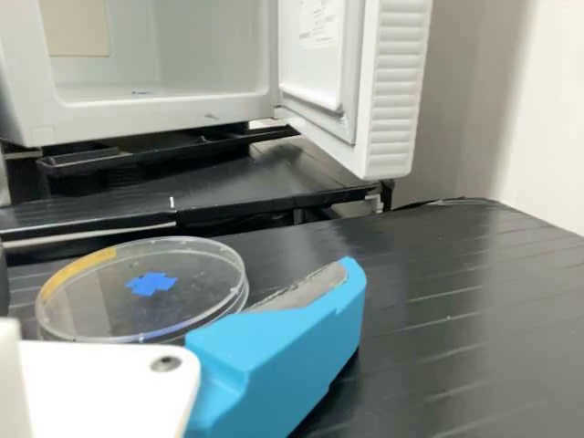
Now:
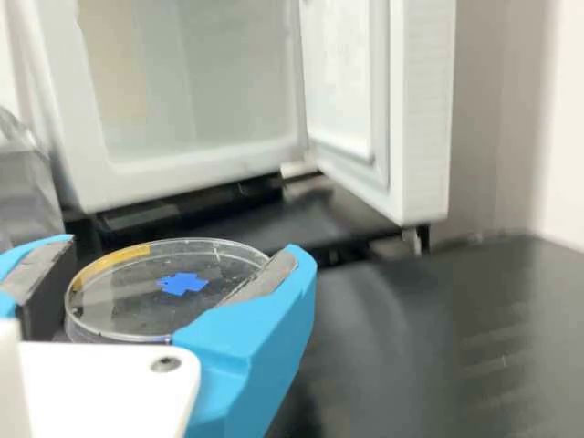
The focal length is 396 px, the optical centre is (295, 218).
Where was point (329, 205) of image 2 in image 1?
[295, 160]
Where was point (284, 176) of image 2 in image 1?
[251, 129]
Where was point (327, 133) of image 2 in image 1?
[297, 86]
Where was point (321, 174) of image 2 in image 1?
[290, 128]
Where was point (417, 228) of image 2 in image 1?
[381, 189]
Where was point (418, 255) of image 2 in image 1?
[378, 213]
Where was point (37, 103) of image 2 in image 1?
out of view
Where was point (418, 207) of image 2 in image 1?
[381, 165]
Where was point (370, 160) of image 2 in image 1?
[338, 113]
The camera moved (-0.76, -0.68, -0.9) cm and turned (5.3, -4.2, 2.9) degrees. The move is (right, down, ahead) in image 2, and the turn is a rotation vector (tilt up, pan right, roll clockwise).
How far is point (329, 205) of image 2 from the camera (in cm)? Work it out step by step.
Same point in image 1: (295, 160)
Lens distortion: small
Corrected for the turn = (295, 160) rotated by (-5.3, 4.2, -2.9) degrees = (322, 196)
Shift in y = 196 - 205 = -9 px, too small to triangulate
Estimated depth ≈ 46.3 cm
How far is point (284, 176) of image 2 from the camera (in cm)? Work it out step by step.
Same point in image 1: (251, 129)
Lens distortion: small
Corrected for the turn = (251, 129) rotated by (-5.3, 4.2, -2.9) degrees = (277, 169)
Shift in x = 277 - 284 = -7 px, too small to triangulate
Estimated depth ≈ 54.8 cm
